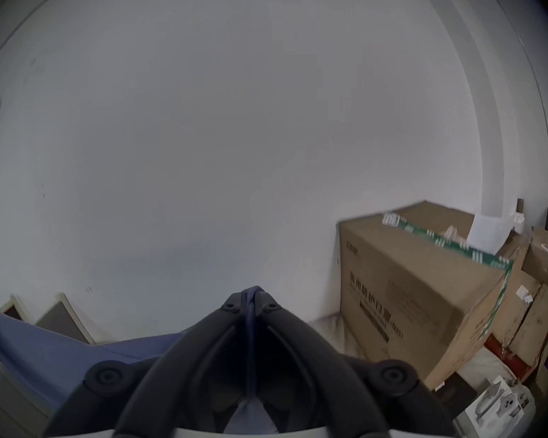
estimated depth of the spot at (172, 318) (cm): 79.3
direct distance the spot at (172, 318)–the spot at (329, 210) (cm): 85.7
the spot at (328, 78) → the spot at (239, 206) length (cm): 60.1
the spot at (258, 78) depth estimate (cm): 59.5
